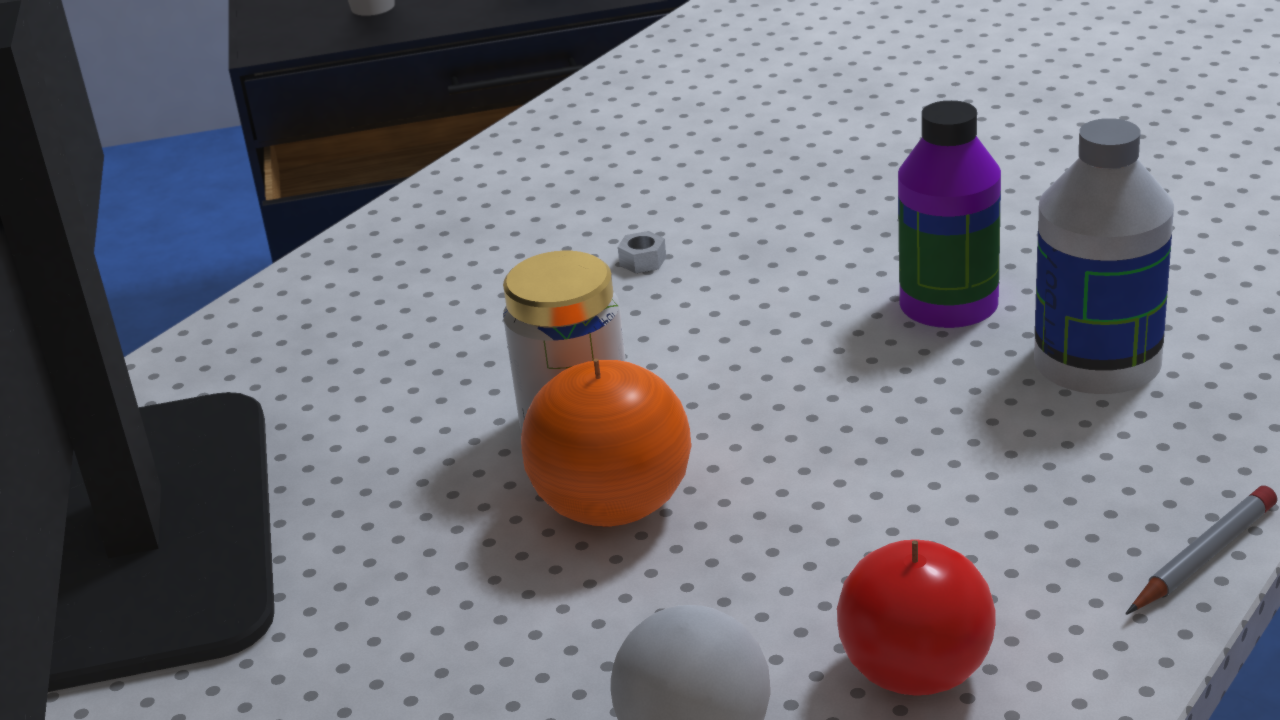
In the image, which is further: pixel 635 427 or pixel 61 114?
pixel 61 114

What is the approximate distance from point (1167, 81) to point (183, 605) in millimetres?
775

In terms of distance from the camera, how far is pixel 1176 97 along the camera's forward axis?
126.3 cm

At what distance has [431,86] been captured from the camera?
2.256 metres

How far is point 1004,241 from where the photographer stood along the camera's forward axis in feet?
3.679

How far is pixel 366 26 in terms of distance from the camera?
2283 mm

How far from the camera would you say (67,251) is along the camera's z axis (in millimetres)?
829

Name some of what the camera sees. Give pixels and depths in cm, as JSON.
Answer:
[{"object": "marker", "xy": [1206, 546], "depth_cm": 85.2}, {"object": "nut", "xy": [642, 252], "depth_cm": 112.2}]

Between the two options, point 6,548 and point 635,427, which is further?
point 635,427

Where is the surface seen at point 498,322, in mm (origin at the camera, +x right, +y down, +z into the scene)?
(-84, -22, 1095)

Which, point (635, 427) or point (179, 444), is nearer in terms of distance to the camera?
point (635, 427)

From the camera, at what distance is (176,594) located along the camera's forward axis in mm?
891

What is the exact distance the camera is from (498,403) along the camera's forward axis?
102.3 cm

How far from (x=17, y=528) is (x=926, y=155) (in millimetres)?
516

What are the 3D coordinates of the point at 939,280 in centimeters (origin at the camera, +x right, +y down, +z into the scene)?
(16.7, -4.4, 103.0)

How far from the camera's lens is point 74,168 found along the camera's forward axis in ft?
3.425

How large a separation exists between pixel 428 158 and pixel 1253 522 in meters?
1.651

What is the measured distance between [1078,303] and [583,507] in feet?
0.920
